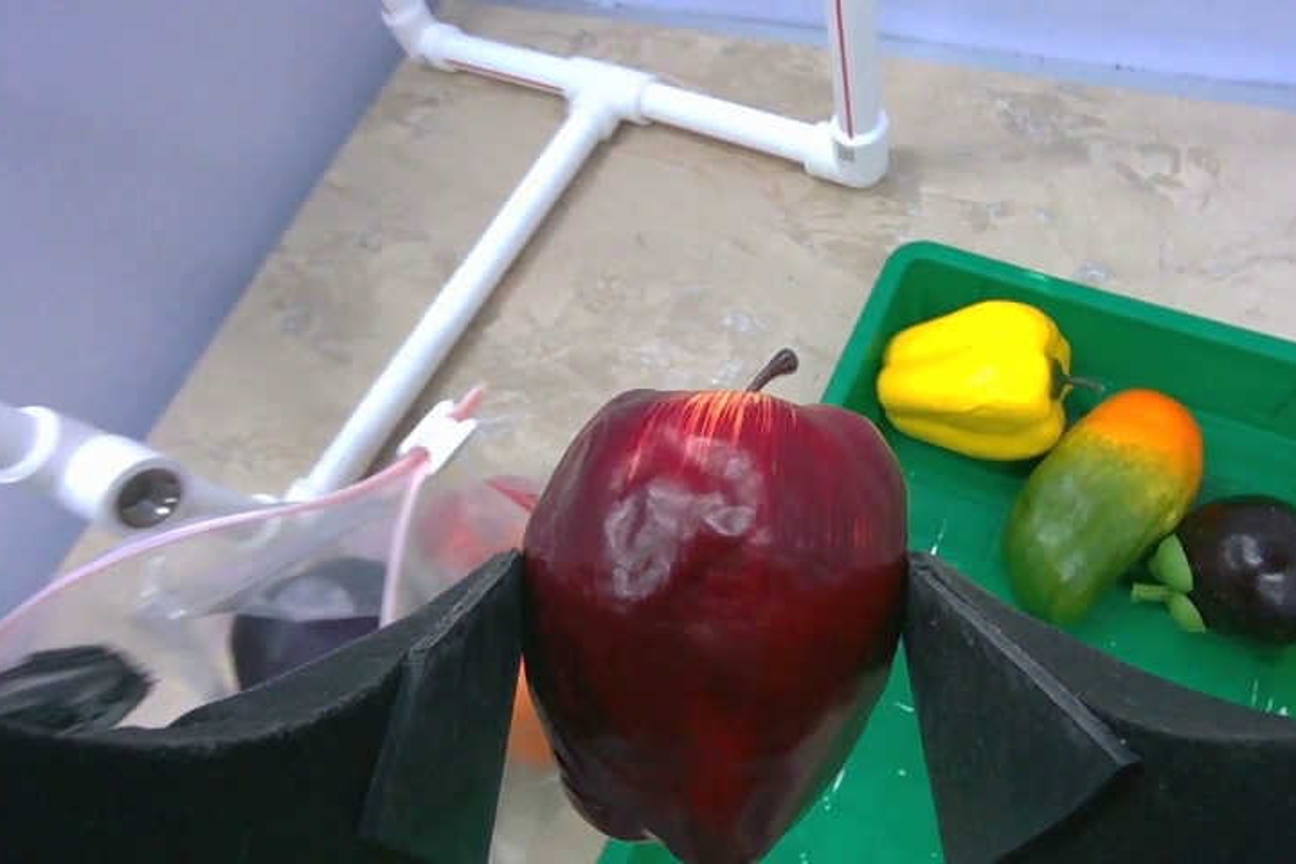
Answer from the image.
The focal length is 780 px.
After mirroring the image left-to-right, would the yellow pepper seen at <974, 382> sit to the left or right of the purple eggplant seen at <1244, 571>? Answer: Right.
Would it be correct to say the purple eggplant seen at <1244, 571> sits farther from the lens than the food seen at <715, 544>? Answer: Yes.
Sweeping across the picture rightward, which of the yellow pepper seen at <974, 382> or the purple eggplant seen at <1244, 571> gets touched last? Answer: The purple eggplant.
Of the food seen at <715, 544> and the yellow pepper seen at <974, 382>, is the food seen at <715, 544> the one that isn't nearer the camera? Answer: No.
